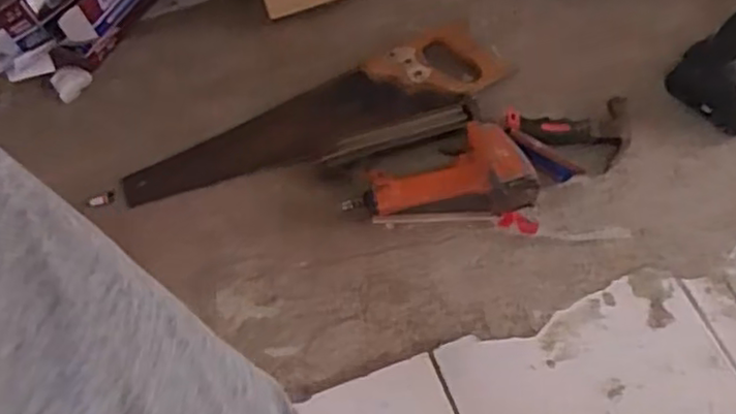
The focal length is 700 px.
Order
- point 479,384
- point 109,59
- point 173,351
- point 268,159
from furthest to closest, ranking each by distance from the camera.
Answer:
point 109,59, point 268,159, point 479,384, point 173,351

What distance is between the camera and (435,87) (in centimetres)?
95.9

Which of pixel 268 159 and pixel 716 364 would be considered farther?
pixel 268 159

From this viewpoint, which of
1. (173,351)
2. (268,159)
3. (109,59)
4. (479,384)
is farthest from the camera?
(109,59)

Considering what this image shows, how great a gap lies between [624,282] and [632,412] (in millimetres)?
150

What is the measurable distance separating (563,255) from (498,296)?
0.097 m

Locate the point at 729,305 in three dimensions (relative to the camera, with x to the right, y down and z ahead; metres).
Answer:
(0.413, 0.112, 0.818)

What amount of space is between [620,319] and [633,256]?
83mm

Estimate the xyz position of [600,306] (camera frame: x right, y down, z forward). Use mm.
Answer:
(266, 113, 817)

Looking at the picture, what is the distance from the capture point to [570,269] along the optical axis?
2.762 ft

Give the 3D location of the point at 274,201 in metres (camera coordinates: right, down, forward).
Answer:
(-0.122, -0.007, 0.905)

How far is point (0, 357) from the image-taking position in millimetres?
196

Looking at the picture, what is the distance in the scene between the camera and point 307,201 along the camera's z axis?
35.47 inches

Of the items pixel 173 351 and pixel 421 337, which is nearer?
pixel 173 351

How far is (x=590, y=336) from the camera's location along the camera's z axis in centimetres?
80.1

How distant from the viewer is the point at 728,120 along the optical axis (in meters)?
0.924

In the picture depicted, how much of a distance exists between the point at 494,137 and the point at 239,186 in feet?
1.093

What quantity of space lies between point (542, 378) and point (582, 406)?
0.049m

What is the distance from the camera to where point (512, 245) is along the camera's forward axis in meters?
0.857

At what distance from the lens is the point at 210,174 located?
0.916 metres

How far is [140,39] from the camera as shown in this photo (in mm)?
1062

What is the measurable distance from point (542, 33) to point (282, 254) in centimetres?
48.3

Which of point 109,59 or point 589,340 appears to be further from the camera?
point 109,59
